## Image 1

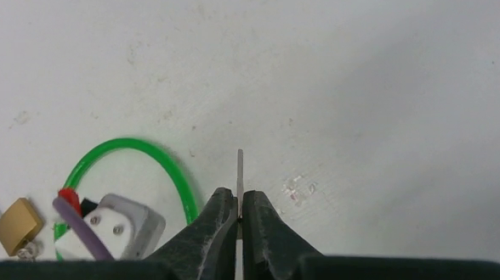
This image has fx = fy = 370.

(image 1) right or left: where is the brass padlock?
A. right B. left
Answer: B. left
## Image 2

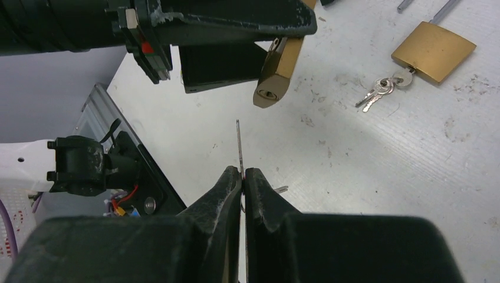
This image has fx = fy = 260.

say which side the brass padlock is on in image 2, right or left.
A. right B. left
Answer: A. right
